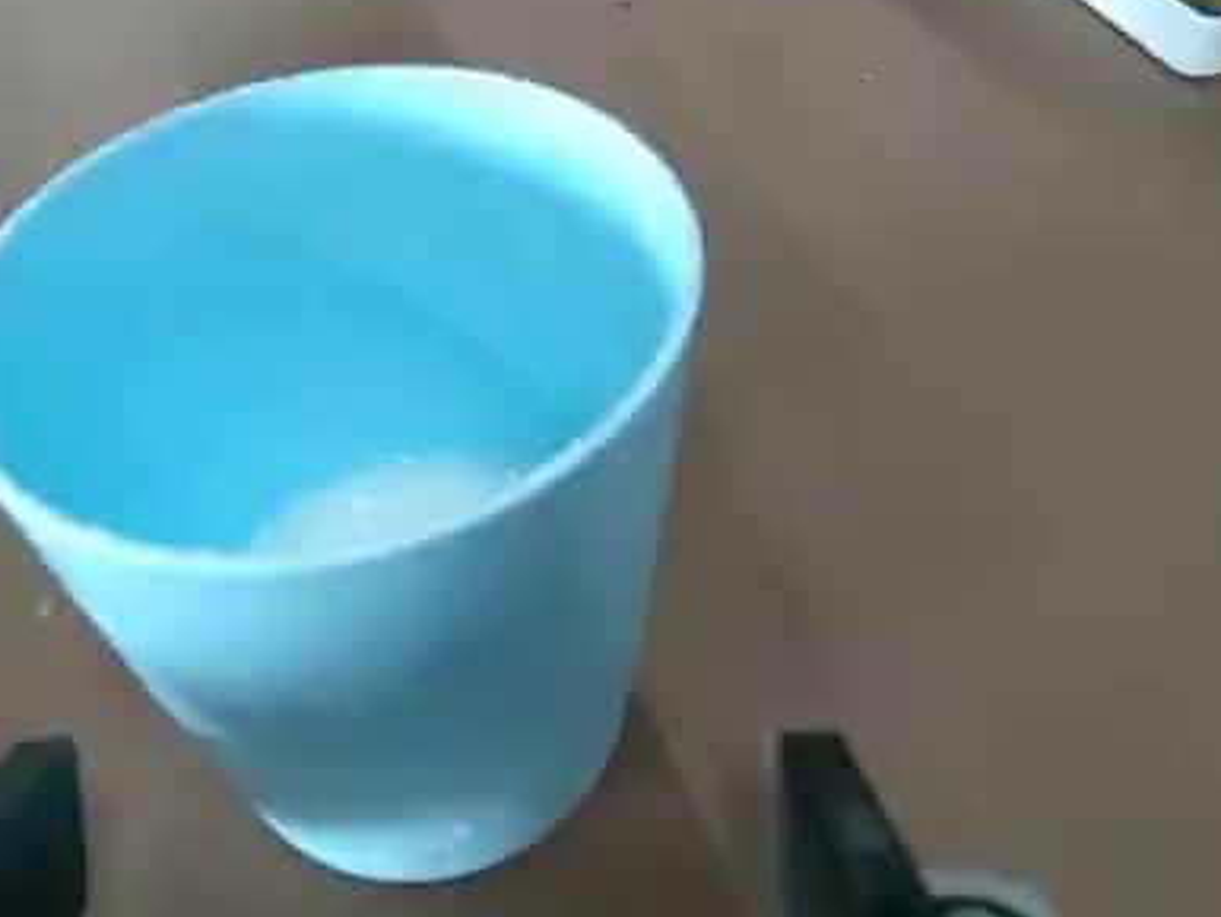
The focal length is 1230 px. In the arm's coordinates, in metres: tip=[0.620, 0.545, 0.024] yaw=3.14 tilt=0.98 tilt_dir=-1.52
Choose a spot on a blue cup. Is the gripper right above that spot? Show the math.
Blue cup: pixel (318, 366)
Where the gripper would land: (458, 816)
Offset right in the picture ≈ -0.016 m
Offset up in the picture ≈ 0.043 m
Picture right, in the arm's axes = (cos(yaw), sin(yaw)) = (cos(3.14), sin(3.14)) = (-1.000, 0.002)
Picture up, in the arm's axes = (-sin(yaw), cos(yaw)) = (-0.002, -1.000)
Move = offset right * picture right + offset up * picture up = -0.016 * (-1.000, 0.002) + 0.043 * (-0.002, -1.000) = (0.016, -0.043) m
Target = tip + move = (0.620, 0.545) + (0.016, -0.043) = (0.636, 0.502) m
Distance to move = sqrt(0.016^2 + (-0.043)^2) = 0.046 m
Lined up (within 0.02 m)? 0.046 >= 0.02, so no
